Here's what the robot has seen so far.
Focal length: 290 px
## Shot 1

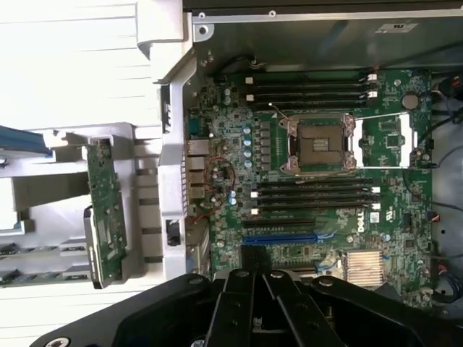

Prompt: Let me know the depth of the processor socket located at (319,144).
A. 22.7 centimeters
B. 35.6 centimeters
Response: B. 35.6 centimeters

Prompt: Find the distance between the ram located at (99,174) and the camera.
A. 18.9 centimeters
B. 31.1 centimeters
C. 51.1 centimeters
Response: B. 31.1 centimeters

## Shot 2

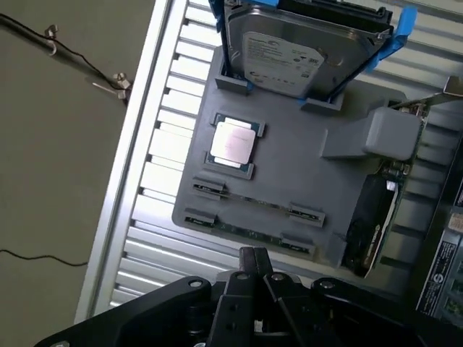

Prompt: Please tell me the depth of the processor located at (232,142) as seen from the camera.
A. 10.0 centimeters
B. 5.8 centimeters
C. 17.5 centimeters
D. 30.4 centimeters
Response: D. 30.4 centimeters

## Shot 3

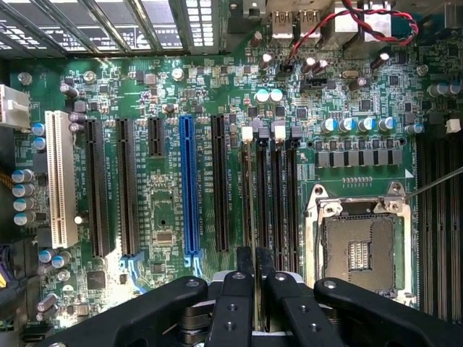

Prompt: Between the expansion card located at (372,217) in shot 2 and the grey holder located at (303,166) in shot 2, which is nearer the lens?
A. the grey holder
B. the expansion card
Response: B. the expansion card

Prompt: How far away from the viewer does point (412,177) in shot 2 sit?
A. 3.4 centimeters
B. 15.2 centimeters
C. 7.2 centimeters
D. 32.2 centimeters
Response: D. 32.2 centimeters

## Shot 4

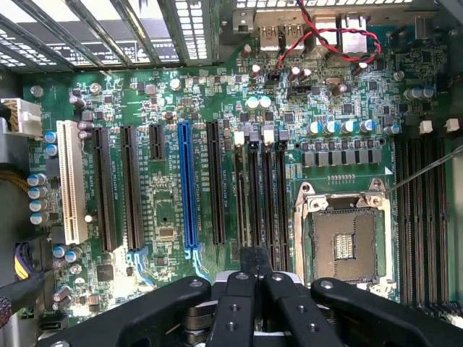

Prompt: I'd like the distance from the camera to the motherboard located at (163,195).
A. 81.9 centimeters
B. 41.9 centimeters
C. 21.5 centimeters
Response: C. 21.5 centimeters

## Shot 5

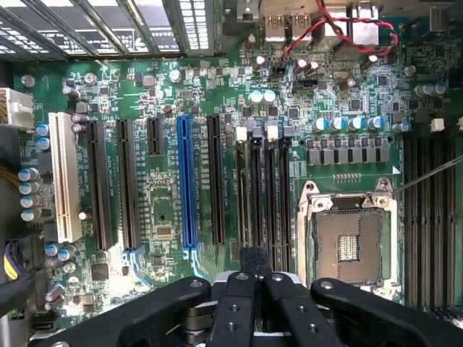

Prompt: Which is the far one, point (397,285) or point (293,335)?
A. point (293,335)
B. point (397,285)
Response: B. point (397,285)

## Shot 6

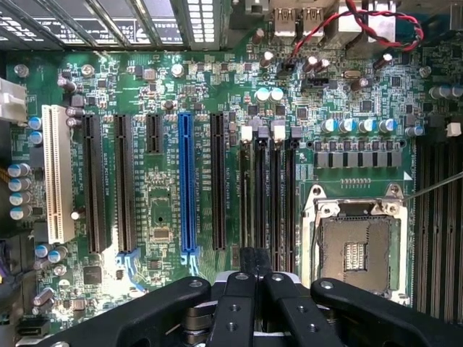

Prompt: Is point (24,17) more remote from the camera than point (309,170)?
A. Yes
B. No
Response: B. No

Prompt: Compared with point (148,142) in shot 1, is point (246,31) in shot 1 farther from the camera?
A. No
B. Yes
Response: A. No

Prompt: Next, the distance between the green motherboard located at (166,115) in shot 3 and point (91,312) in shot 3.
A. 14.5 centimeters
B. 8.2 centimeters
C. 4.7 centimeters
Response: A. 14.5 centimeters

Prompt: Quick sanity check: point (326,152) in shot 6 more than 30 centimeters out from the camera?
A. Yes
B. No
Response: B. No

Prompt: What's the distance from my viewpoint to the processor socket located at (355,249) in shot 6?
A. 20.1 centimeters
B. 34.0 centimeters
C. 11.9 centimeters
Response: A. 20.1 centimeters

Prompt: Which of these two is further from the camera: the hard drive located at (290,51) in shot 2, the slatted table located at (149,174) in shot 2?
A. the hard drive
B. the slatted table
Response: B. the slatted table

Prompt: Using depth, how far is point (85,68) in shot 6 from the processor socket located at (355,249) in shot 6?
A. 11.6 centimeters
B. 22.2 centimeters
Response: B. 22.2 centimeters

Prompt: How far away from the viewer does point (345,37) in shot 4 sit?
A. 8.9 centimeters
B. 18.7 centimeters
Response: B. 18.7 centimeters

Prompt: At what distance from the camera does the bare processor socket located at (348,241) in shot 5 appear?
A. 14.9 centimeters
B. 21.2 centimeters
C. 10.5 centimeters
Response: B. 21.2 centimeters

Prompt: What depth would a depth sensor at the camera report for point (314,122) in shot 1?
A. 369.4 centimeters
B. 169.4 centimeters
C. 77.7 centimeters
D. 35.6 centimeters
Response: D. 35.6 centimeters

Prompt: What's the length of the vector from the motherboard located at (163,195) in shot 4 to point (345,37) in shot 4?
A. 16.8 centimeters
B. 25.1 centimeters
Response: A. 16.8 centimeters

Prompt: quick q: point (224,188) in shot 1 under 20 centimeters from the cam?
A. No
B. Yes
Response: A. No

